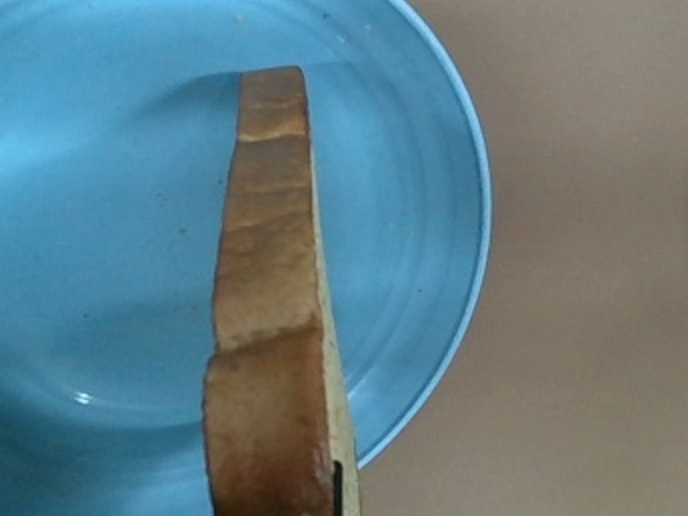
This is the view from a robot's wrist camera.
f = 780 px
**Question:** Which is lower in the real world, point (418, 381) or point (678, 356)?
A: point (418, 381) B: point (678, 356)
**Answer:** B

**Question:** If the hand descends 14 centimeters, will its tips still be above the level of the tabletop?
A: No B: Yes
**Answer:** A

